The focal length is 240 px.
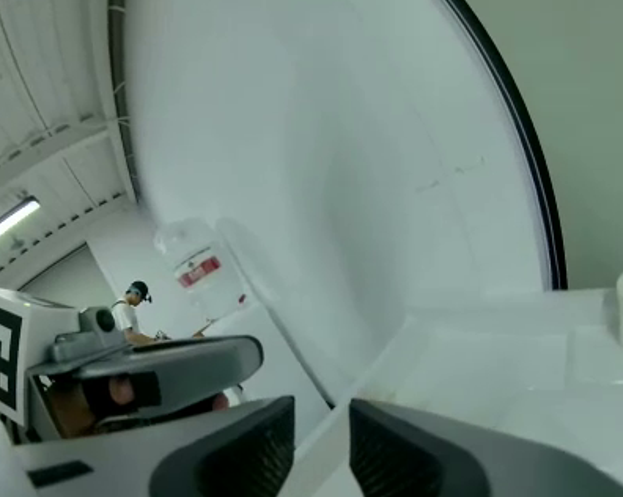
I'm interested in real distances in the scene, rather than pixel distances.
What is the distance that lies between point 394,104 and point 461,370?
38.9cm

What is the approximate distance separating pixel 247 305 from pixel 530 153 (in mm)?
1045

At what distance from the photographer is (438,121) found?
0.898 feet

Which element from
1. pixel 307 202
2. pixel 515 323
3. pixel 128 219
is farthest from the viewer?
pixel 128 219

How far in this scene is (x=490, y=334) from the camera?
0.285 metres

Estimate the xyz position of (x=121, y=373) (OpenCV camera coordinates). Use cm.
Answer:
(-10.0, 6.0, 9.6)

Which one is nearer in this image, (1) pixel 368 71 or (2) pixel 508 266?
(2) pixel 508 266

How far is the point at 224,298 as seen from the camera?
984mm

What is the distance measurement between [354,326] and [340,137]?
0.472m

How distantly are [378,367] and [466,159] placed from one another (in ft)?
1.081

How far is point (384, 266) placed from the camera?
0.458 meters

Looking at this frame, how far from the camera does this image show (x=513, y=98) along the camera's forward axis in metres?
0.273

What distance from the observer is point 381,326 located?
53.8 centimetres

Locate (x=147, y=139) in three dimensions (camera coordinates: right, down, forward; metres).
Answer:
(-1.195, -0.824, 1.538)

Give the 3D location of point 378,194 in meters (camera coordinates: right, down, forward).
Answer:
(0.113, -0.096, 0.400)

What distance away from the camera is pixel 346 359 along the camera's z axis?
2.436ft

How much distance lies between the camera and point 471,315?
1.014 feet

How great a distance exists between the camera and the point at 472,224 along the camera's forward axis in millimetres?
292

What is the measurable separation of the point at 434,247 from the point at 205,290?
89.5 centimetres

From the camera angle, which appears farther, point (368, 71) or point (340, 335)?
point (340, 335)

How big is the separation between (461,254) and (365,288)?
24.6 cm

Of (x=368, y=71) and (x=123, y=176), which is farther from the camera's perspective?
(x=123, y=176)

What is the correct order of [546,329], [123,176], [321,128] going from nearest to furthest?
[546,329] → [321,128] → [123,176]
